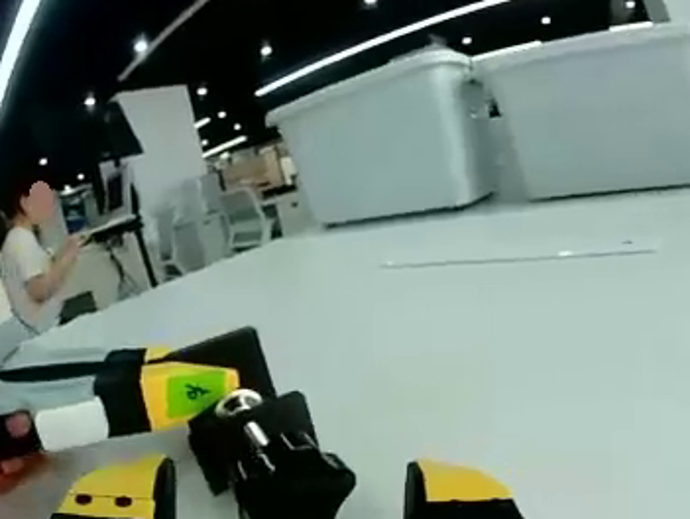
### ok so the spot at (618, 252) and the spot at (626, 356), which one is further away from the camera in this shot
spot at (618, 252)

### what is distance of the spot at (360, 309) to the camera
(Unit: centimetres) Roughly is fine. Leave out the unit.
34

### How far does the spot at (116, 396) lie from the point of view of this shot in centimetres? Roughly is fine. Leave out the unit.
15

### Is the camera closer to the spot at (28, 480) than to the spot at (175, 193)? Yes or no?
yes

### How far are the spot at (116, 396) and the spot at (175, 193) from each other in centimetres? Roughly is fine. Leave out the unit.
420

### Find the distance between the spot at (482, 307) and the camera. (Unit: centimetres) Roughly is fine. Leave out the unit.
29

